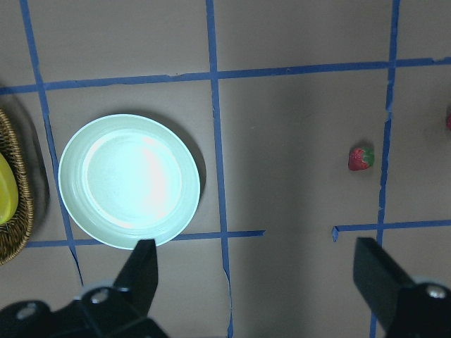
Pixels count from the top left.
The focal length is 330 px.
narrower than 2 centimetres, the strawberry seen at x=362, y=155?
no
